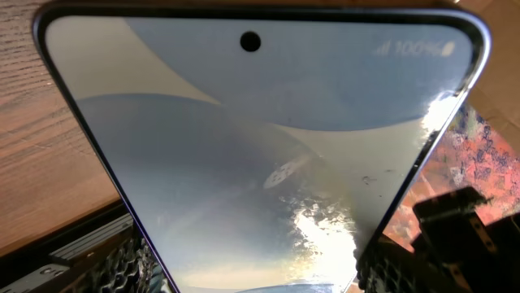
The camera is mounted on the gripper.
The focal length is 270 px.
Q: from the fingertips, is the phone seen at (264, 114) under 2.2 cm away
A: No.
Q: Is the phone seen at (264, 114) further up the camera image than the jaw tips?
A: Yes.
